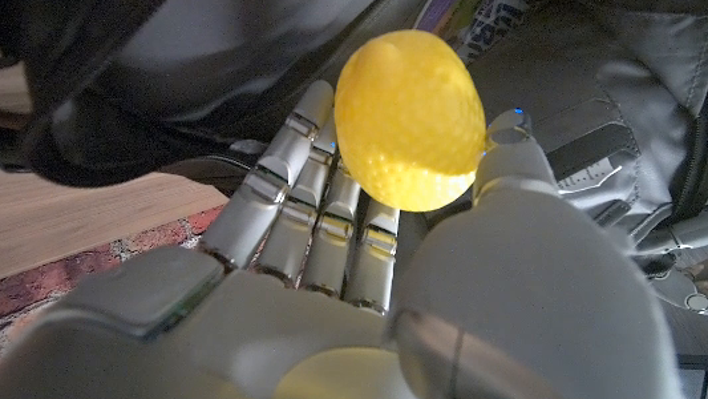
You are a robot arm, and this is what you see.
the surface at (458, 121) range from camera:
105 millimeters
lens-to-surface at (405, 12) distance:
244 millimeters
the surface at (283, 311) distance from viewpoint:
62 millimeters
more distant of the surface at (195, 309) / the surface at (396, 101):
the surface at (396, 101)
